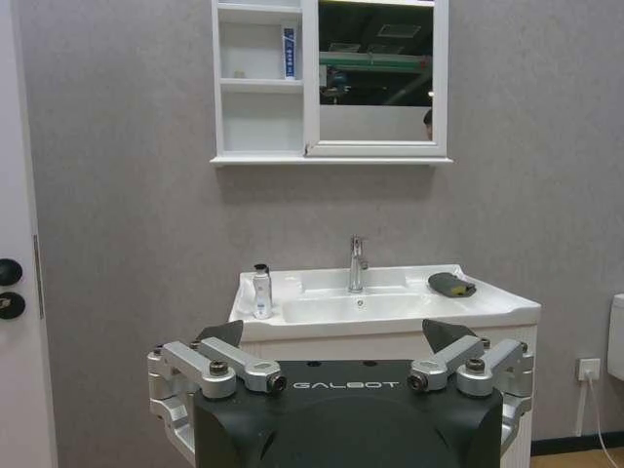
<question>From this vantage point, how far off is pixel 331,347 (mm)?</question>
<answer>Looks like 937 mm.</answer>
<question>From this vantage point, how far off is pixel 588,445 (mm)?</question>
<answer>Looks like 1605 mm.</answer>
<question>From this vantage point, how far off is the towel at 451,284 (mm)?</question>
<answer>Looks like 1258 mm.</answer>
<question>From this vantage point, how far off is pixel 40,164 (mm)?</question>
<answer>Looks like 1203 mm.</answer>
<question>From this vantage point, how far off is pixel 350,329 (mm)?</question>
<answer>Looks like 934 mm.</answer>
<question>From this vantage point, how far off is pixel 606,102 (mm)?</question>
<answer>Looks like 1477 mm.</answer>
